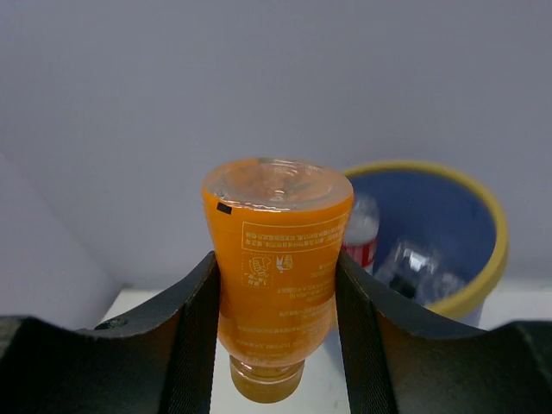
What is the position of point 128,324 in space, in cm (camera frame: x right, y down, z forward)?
(-3.3, 2.4, 7.2)

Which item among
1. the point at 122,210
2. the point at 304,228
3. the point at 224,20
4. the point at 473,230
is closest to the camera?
the point at 304,228

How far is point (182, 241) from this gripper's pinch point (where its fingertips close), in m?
0.598

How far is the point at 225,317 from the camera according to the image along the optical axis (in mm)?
135

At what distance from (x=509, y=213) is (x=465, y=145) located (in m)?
0.144

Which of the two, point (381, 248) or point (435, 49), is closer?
point (435, 49)

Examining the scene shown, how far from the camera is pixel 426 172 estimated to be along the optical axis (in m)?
0.426

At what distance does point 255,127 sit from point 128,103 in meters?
0.206

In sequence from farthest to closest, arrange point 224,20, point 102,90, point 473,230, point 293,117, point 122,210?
point 122,210
point 102,90
point 293,117
point 224,20
point 473,230

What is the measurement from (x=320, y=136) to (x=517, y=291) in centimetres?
42.3

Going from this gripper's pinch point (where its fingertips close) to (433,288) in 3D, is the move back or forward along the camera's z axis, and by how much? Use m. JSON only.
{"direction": "forward", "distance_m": 0.236}

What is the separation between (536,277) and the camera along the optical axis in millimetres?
571

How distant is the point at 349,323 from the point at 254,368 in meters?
0.056

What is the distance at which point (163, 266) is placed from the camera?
78.1 centimetres

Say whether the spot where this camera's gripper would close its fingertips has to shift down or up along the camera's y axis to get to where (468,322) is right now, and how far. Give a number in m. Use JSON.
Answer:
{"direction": "down", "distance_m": 0.084}

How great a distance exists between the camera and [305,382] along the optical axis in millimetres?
546

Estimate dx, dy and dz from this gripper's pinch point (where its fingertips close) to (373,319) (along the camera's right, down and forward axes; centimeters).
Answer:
(2.4, 0.8, -6.7)

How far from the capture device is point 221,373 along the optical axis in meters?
0.601

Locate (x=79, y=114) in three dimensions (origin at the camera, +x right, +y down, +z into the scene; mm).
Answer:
(-337, -163, 557)

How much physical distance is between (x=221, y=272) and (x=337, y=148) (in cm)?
40.3

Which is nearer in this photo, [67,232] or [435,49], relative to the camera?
[435,49]

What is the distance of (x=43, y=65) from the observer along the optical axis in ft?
1.692

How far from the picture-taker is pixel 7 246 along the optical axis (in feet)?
2.174

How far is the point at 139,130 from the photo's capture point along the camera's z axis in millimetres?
552

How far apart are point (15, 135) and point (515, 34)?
79.7 cm

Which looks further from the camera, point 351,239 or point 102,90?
point 102,90

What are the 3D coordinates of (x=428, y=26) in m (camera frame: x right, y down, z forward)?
(0.166, -0.212, 0.382)
